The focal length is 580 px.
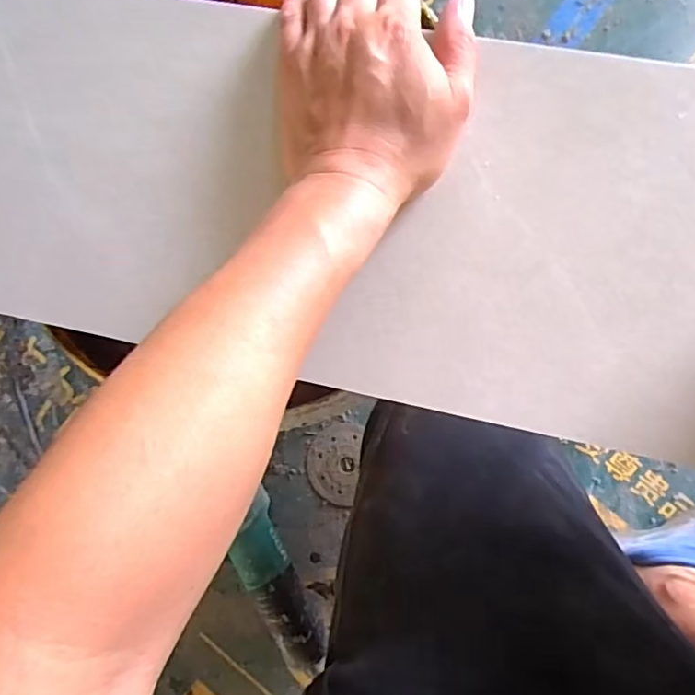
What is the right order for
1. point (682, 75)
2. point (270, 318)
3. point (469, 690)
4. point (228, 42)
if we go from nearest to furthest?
point (270, 318), point (682, 75), point (228, 42), point (469, 690)

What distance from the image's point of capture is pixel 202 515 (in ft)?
0.655

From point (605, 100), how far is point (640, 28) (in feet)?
1.409

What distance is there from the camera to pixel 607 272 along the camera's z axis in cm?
31.2

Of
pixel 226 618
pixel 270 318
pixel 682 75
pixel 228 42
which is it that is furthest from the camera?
pixel 226 618

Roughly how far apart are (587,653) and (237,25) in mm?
447

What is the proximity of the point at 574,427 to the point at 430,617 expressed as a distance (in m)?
0.182

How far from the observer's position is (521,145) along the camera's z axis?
0.318 m

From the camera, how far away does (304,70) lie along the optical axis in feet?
1.004

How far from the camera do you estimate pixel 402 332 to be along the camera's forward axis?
33.0 cm

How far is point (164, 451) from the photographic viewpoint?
19.5 centimetres

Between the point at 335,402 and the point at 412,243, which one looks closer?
the point at 412,243

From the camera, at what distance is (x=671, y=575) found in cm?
54.6

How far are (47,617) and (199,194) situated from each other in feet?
0.828

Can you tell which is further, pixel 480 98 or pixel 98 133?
pixel 98 133

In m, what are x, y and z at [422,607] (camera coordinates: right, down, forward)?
(0.054, 0.184, 0.405)

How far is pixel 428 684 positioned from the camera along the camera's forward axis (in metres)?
0.393

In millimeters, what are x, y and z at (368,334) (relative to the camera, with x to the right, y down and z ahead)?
(13, -7, 332)

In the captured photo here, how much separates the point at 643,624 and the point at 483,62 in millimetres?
351

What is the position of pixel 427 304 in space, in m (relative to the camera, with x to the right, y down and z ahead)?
(0.046, -0.024, 0.329)

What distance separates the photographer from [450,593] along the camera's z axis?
1.326 ft

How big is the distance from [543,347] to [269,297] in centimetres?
16.2
